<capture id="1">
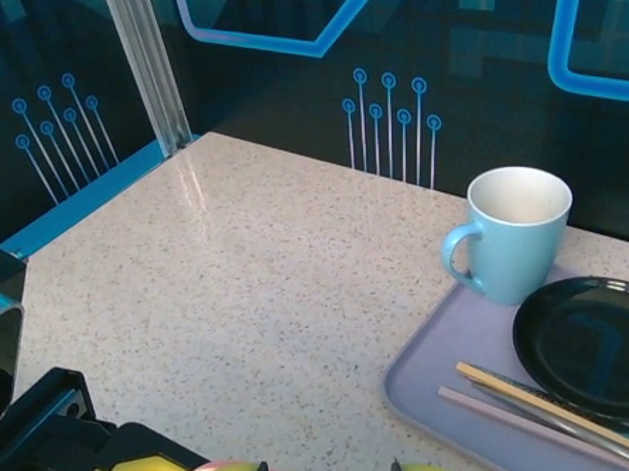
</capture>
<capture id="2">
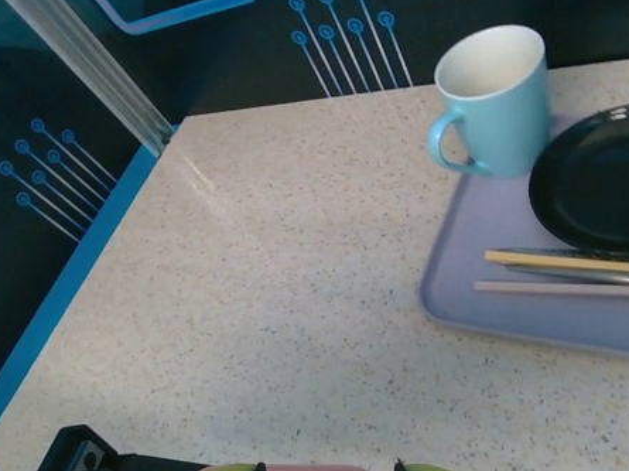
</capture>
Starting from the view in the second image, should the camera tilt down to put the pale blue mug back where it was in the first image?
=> no
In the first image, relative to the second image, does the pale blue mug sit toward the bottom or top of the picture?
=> bottom
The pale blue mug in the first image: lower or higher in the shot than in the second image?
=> lower
